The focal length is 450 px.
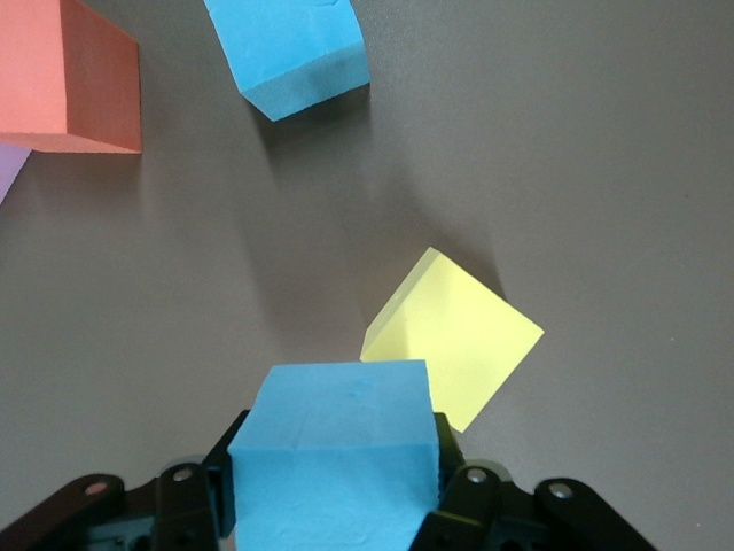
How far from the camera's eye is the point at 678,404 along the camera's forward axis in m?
0.265

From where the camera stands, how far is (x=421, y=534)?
0.280ft

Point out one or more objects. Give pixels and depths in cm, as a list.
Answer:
- yellow cube (452, 340): 20.5 cm
- light blue cube (336, 460): 12.1 cm
- orange cube (69, 82): 19.8 cm

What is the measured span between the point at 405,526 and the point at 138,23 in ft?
0.935

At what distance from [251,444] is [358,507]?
0.034 m

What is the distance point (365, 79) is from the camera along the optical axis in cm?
24.1

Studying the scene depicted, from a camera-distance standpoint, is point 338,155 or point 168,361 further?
point 168,361

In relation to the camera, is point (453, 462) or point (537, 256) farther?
point (537, 256)

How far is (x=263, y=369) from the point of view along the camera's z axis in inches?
10.73

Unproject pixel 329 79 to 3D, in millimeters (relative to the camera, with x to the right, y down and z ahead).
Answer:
(-21, -101, 222)

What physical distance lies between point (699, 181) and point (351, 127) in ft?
0.651

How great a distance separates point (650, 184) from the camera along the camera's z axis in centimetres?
24.9

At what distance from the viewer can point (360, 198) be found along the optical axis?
25.7 centimetres

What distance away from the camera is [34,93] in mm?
196

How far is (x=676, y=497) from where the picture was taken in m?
0.273

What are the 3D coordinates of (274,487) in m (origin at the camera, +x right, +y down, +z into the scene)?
(-0.027, 0.057, 0.123)

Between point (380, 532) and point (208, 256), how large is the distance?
192 mm

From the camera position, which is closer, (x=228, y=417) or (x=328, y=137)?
(x=328, y=137)
